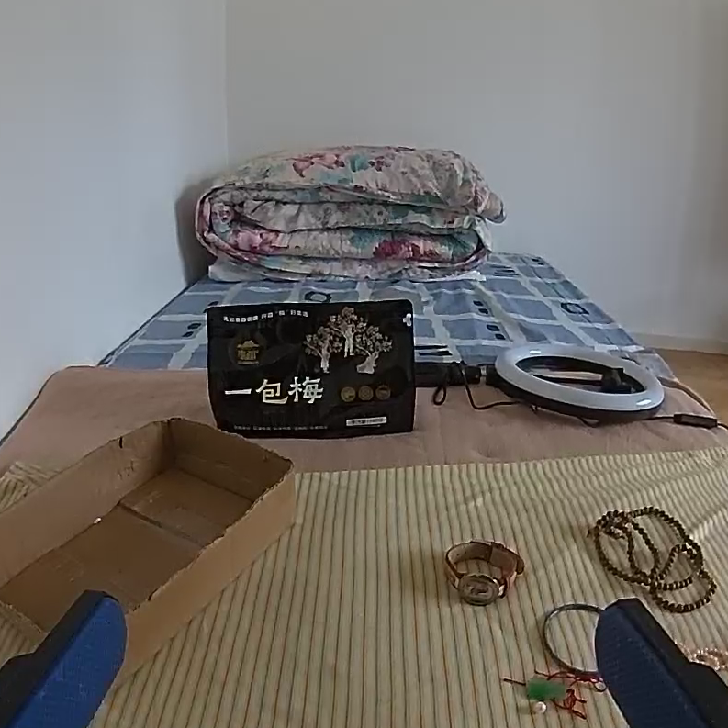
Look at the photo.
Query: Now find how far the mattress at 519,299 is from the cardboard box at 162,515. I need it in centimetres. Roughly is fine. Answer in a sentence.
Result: In the real scene, the cardboard box at 162,515 and the mattress at 519,299 are separated by 101 cm, point to point.
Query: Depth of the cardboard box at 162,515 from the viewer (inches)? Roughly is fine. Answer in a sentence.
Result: From where the picture was taken, the cardboard box at 162,515 is about 19 in away.
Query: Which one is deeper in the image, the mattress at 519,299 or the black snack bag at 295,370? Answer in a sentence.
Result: Out of the black snack bag at 295,370 and the mattress at 519,299, the one further from the camera is the mattress.
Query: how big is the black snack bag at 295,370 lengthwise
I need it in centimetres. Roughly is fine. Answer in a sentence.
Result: Tip to tip, the black snack bag at 295,370 measures about 23 cm.
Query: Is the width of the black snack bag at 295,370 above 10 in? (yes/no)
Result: no
